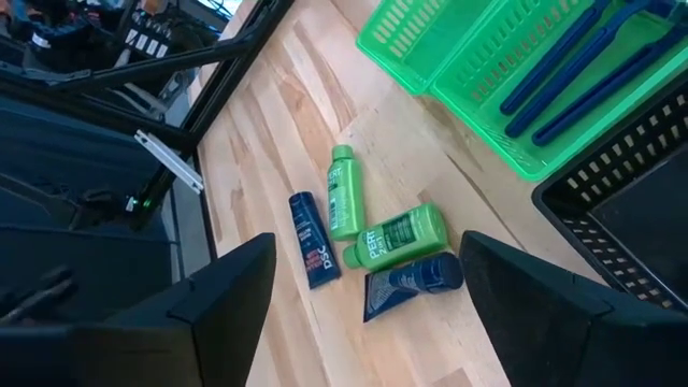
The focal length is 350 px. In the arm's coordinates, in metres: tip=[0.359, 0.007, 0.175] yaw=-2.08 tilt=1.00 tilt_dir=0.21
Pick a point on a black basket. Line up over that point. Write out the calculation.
Black basket: pixel (613, 199)
Spot straight below the gripper: (555, 282)
Error right in the picture ≈ 0.041 m
Error up in the picture ≈ 0.048 m
Picture right, in the arm's axes = (cos(yaw), sin(yaw)) = (cos(-2.08), sin(-2.08)) = (-0.487, -0.873)
Picture up, in the arm's axes = (-sin(yaw), cos(yaw)) = (0.873, -0.487)
Move = error right × picture right + error up × picture up = 0.041 × (-0.487, -0.873) + 0.048 × (0.873, -0.487) = (0.022, -0.059) m
New position = tip + move = (0.359, 0.007) + (0.022, -0.059) = (0.381, -0.052) m
Distance to move = √(0.022² + (-0.059)²) = 0.063 m
Lined up already (within 0.02 m)? 0.063 ≥ 0.02, so no
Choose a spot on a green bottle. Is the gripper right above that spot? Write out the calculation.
Green bottle: pixel (410, 237)
Spot straight below the gripper: (555, 282)
Error right in the picture ≈ -0.092 m
Error up in the picture ≈ 0.040 m
Picture right, in the arm's axes = (cos(yaw), sin(yaw)) = (cos(-2.08), sin(-2.08)) = (-0.487, -0.873)
Picture up, in the arm's axes = (-sin(yaw), cos(yaw)) = (0.873, -0.487)
Move = error right × picture right + error up × picture up = -0.092 × (-0.487, -0.873) + 0.040 × (0.873, -0.487) = (0.080, 0.061) m
New position = tip + move = (0.359, 0.007) + (0.080, 0.061) = (0.439, 0.068) m
Distance to move = √(0.080² + 0.061²) = 0.101 m
Lined up (within 0.02 m)? 0.101 ≥ 0.02, so no
